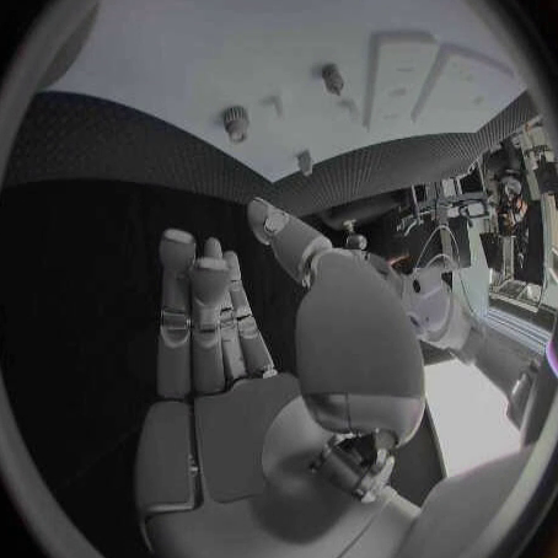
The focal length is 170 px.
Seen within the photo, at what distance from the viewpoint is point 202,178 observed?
7.98 inches

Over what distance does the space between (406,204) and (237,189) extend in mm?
1288

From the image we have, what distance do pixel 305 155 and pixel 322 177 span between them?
0.129m

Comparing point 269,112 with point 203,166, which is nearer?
point 269,112

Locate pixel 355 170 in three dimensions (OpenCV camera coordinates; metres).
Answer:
(0.159, -0.181, 0.294)

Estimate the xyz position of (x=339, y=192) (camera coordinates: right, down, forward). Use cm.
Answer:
(17.1, -19.6, 42.5)

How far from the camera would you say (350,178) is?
336 millimetres

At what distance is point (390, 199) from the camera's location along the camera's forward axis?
102.0 centimetres

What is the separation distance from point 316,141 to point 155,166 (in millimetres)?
194

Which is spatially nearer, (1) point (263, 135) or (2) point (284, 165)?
(1) point (263, 135)

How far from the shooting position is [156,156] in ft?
0.409

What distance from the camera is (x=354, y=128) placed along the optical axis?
160mm

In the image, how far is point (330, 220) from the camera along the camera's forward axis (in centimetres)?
124.6

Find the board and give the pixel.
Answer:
[172,48]

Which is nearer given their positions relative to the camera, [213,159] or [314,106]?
[314,106]

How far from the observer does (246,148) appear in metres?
0.166

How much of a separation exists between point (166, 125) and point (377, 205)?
1346mm

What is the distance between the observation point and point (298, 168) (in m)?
0.247
